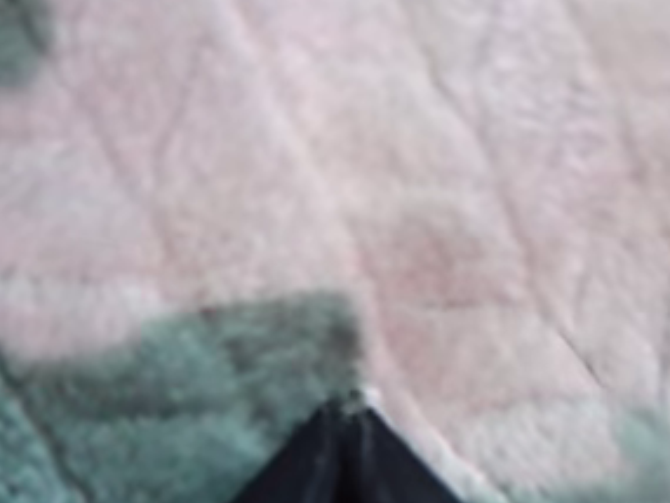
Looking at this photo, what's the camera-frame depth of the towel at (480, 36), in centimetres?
14.3
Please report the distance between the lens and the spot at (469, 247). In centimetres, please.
14.2
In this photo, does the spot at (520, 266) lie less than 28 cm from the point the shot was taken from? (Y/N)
Y
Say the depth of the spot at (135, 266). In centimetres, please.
12.5
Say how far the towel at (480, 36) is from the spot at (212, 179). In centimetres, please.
4.2
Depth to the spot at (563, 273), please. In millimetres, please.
148
